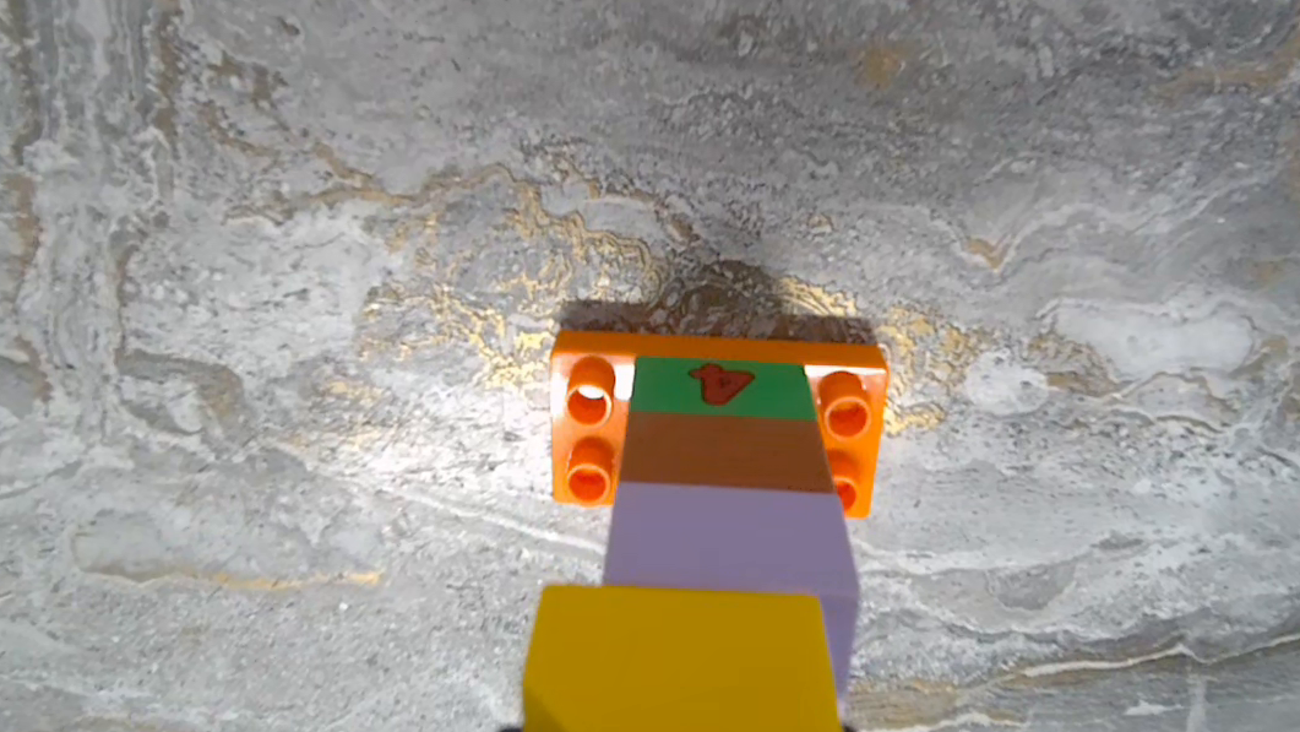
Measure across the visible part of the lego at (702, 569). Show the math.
Actual size ≈ 3.1 cm
Endpoints: (605, 556), (857, 592)
Size in pixels = √((857 − 605)² + (592 − 556)²) = 255 px
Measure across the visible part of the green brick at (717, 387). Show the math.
Actual size ≈ 3.1 cm
Endpoints: (633, 383), (813, 393)
Size in pixels = √((813 − 633)² + (393 − 383)²) = 180 px
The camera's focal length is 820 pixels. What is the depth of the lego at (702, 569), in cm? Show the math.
Distance from the camera = focal length × actual size / size in pixels = 820 × 3.1 / 255 = 10.0 cm
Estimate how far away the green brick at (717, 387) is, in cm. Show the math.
Distance from the camera = focal length × actual size / size in pixels = 820 × 3.1 / 180 = 14.1 cm
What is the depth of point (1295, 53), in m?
0.144
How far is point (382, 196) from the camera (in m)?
0.156
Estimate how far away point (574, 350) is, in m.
0.156
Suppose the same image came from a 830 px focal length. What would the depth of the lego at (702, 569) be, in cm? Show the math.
Distance from the camera = focal length × actual size / size in pixels = 830 × 3.1 / 255 = 10.1 cm
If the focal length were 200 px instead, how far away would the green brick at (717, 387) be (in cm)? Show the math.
Distance from the camera = focal length × actual size / size in pixels = 200 × 3.1 / 180 = 3.4 cm
